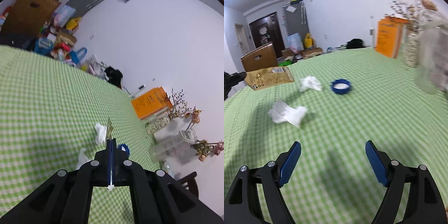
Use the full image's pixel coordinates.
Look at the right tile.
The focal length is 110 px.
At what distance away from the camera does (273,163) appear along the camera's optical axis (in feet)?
0.22

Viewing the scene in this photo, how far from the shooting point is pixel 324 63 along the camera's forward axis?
43.7 cm

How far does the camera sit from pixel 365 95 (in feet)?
0.86

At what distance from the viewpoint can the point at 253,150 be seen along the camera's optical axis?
17.6 centimetres

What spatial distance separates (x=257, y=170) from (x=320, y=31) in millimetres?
2075

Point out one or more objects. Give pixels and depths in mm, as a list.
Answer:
- blue bottle cap (341,85): 282 mm
- wooden chair (258,59): 779 mm
- crumpled white tissue (287,114): 230 mm

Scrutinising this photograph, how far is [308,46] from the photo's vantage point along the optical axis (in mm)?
2144

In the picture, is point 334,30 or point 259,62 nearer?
point 259,62

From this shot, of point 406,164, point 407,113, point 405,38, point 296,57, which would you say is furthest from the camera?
point 296,57

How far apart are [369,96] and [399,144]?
0.466ft

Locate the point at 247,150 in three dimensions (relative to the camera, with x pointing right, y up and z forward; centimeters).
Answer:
(-21.0, -9.1, 17.4)

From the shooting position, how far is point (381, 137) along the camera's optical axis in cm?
18.1

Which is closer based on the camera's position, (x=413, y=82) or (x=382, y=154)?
(x=382, y=154)

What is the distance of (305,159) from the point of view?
0.540ft

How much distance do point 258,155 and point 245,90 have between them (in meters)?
0.43

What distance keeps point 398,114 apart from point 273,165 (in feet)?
0.80

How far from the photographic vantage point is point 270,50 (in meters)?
0.79

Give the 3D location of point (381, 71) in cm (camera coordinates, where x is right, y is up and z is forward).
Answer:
(16.9, 14.8, 34.7)
